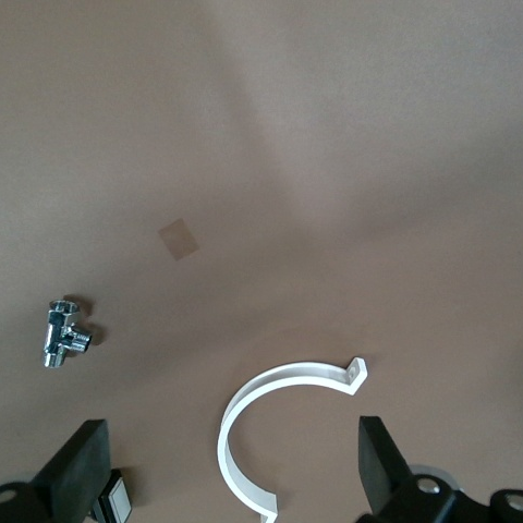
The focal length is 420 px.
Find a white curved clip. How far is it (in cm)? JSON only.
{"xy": [224, 438], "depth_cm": 38.4}
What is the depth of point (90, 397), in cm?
39.1
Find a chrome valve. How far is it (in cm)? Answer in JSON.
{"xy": [61, 332], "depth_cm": 35.8}
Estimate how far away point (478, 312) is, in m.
0.370
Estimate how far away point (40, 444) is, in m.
0.404
